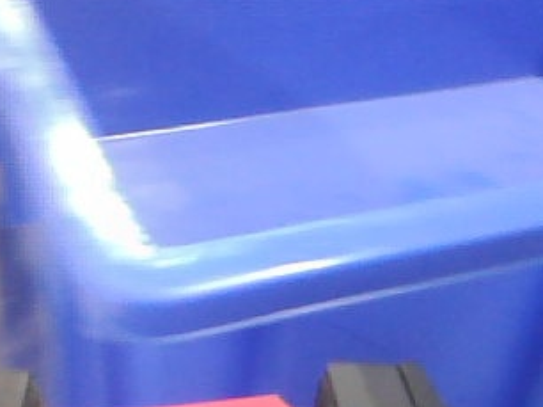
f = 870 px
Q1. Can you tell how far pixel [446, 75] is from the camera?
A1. Depth: 648 mm.

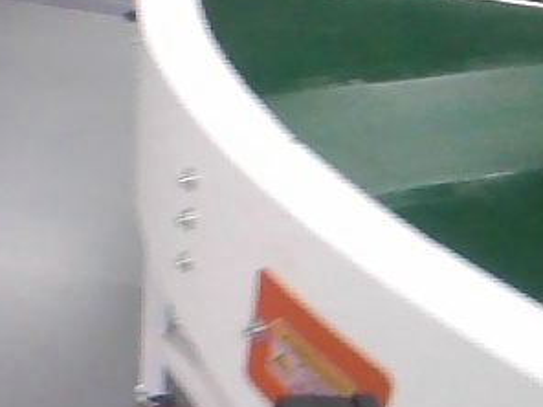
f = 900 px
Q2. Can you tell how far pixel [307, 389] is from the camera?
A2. Depth: 685 mm.

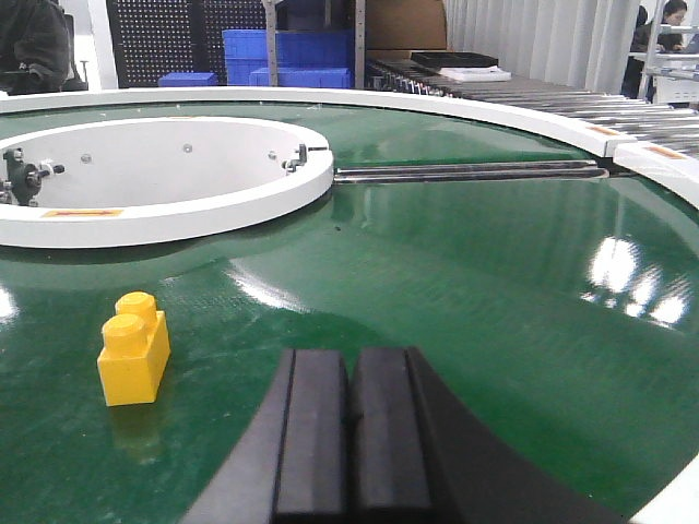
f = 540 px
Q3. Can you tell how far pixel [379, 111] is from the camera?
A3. Depth: 1533 mm.

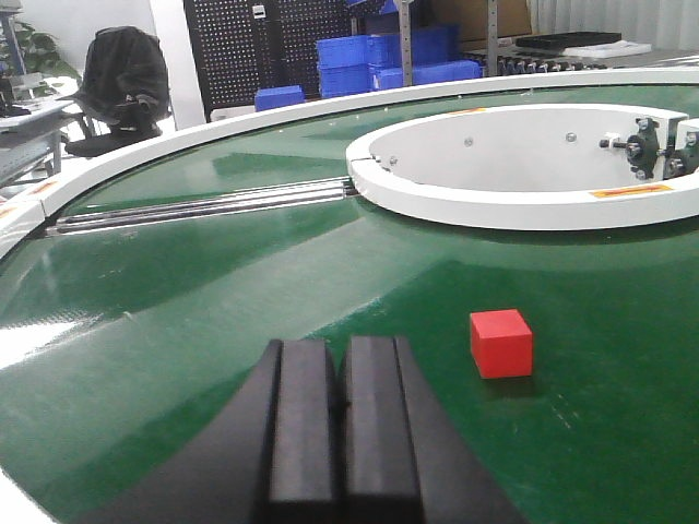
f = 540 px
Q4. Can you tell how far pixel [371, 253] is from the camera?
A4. Depth: 617 mm.

